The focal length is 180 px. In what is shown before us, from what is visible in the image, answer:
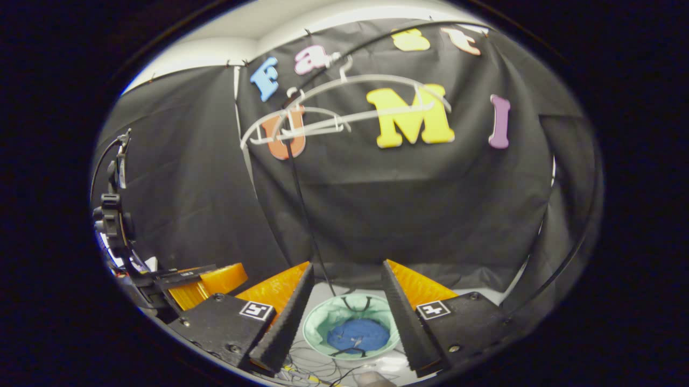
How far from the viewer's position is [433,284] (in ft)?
0.283

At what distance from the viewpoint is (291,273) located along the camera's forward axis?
0.361 feet

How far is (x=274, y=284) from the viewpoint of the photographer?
0.298ft

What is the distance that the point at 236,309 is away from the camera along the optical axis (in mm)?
50

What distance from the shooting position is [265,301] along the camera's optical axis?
0.069 m

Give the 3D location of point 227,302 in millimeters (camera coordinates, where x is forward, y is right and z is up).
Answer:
(54, -58, -59)

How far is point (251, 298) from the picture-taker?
0.230 feet

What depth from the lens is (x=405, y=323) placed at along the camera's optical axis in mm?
57

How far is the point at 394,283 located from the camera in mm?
96

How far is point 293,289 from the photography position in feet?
0.284
